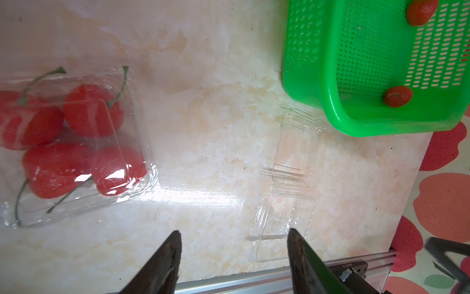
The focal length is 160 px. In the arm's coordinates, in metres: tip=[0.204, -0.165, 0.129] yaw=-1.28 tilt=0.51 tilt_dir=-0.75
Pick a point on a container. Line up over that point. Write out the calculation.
Container: pixel (74, 143)
Where the gripper would land: (190, 168)
Error right in the picture: about -0.092 m
Error up in the picture: about 0.043 m
Picture right, in the arm's axes = (cos(yaw), sin(yaw)) = (cos(-1.28), sin(-1.28)) = (0.287, -0.958)
Picture up, in the arm's axes = (-sin(yaw), cos(yaw)) = (0.958, 0.287)
Move = error right * picture right + error up * picture up = -0.092 * (0.287, -0.958) + 0.043 * (0.958, 0.287) = (0.015, 0.100) m
Target = tip + move = (0.204, -0.165) + (0.015, 0.100) = (0.219, -0.065) m
Distance to move = sqrt(0.015^2 + 0.100^2) = 0.101 m
Lined up before the move (within 0.02 m)? 0.101 >= 0.02, so no
